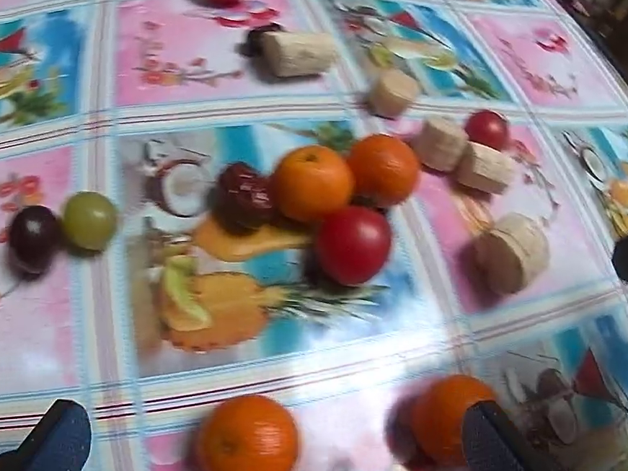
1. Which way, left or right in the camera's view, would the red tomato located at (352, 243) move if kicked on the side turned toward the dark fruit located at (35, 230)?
Right
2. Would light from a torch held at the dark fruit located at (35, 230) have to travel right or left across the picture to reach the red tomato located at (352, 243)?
Right
